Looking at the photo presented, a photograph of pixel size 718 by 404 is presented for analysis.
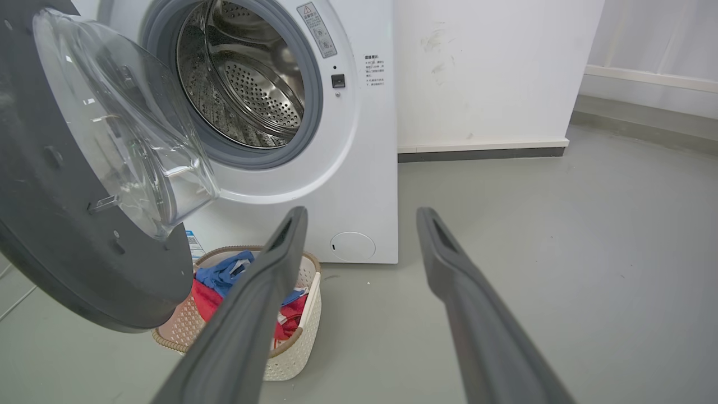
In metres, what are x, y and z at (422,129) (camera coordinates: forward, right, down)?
(1.098, 0.262, -0.277)

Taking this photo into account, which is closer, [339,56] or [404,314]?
[339,56]

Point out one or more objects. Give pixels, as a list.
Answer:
- clear glass bowl (129, 129)

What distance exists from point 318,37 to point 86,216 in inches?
15.18

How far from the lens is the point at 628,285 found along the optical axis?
0.618 meters

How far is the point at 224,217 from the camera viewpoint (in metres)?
0.676

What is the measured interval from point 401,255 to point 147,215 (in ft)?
2.031

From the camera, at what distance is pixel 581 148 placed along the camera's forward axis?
112.3cm

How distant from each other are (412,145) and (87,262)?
106.9 centimetres

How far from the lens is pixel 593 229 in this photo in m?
0.771

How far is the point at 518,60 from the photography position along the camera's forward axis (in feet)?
3.007

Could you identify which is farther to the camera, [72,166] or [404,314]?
[404,314]

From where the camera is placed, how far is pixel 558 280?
25.84 inches

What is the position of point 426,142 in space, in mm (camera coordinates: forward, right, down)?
(1127, 284, -232)

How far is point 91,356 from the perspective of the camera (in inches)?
24.27

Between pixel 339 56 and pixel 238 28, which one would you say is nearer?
pixel 339 56

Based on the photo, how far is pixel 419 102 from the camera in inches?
40.81

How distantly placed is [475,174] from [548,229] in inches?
13.45
